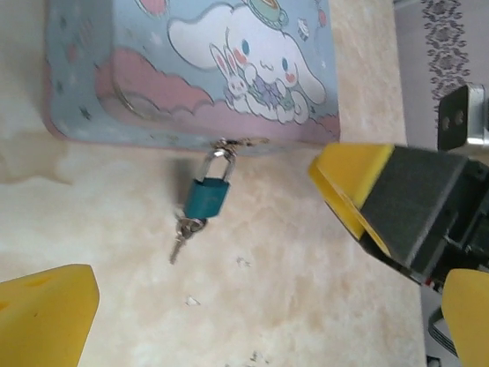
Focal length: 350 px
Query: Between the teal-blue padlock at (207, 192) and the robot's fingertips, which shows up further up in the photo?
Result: the teal-blue padlock at (207, 192)
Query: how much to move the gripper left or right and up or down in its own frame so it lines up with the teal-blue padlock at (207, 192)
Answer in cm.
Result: left by 3.8 cm, down by 3.9 cm
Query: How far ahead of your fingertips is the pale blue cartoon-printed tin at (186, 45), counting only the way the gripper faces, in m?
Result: 0.085 m
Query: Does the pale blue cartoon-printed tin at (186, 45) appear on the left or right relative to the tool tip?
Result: left
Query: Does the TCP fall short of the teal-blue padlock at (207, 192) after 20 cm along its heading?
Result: no
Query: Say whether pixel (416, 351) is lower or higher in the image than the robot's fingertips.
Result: lower
